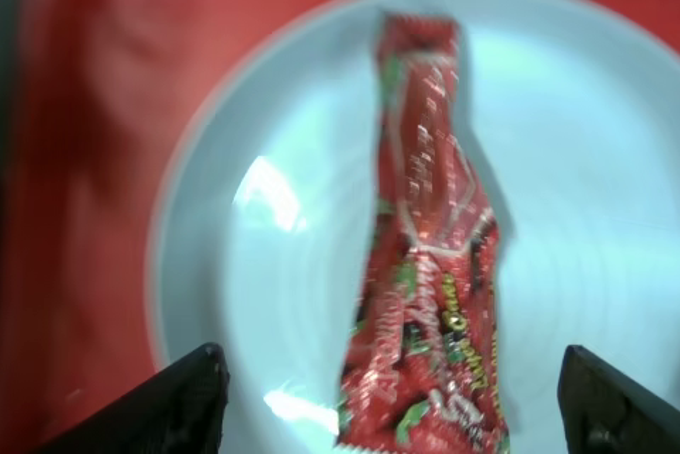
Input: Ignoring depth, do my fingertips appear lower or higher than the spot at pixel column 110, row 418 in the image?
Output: In the image, the fingertips appear higher than the spot at pixel column 110, row 418.
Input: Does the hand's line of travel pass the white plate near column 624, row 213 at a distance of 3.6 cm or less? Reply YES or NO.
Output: NO
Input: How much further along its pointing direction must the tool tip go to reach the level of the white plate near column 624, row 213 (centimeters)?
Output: Approximately 4.7 cm.
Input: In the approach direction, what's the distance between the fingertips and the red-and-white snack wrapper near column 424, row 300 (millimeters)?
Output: 42 mm along the approach axis.
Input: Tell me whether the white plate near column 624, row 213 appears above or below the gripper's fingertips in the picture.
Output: In the picture, the white plate near column 624, row 213 is above the gripper's fingertips.
